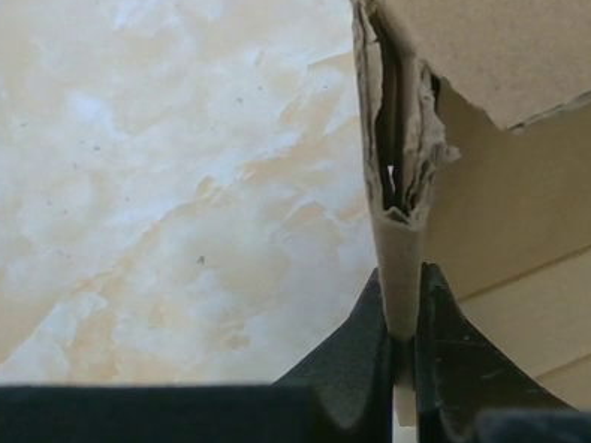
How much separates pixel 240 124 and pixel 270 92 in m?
0.02

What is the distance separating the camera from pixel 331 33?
23.9 cm

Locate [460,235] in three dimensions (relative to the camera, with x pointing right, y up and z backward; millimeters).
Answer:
(42, -4, -160)

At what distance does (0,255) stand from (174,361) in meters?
0.07

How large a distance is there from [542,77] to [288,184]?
0.461 ft

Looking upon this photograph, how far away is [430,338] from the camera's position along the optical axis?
98 mm

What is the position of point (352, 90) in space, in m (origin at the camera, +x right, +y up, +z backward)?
(0.021, 0.047, -0.229)

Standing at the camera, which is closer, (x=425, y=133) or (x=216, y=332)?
(x=425, y=133)

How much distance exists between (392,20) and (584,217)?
4.31 inches

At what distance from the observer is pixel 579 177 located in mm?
155

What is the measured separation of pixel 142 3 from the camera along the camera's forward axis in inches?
10.08

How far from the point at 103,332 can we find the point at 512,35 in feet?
0.54

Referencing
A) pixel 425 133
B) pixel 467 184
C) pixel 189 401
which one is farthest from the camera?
pixel 467 184

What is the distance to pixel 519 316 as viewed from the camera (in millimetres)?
189

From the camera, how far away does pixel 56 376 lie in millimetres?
212

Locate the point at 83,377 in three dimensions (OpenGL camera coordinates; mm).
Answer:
(-63, -47, -210)

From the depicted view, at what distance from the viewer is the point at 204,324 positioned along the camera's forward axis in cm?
21.0

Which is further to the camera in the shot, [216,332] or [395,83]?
[216,332]

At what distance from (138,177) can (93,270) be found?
0.03 m

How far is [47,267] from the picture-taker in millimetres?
225

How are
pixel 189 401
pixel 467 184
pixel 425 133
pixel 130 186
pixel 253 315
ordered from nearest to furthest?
pixel 189 401 → pixel 425 133 → pixel 467 184 → pixel 253 315 → pixel 130 186

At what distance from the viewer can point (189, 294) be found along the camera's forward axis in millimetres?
213

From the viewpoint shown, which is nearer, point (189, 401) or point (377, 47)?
point (189, 401)
